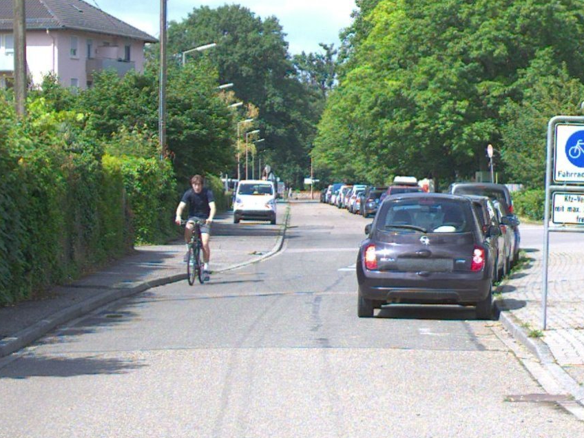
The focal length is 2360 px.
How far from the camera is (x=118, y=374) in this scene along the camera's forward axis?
767 inches

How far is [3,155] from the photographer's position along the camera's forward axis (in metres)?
27.1

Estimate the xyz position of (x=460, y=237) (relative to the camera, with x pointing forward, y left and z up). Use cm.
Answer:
(2830, -202, -22)

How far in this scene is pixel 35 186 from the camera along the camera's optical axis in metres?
29.9

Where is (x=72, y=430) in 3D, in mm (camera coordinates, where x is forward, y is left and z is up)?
(15148, 1406, -1342)

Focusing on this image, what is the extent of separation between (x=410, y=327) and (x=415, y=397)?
7941mm

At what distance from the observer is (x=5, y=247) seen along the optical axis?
27.8 meters

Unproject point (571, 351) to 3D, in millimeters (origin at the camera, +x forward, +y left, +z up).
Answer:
(21660, -2572, -1212)

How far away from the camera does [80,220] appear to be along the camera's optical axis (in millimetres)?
37220

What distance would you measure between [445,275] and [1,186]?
536cm

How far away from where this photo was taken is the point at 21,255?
2898 cm

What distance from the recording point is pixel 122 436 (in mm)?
14744

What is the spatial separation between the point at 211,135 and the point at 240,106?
193cm

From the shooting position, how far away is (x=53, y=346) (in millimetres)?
23432

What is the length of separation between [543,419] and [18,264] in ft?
44.7

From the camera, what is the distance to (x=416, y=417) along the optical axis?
16575mm
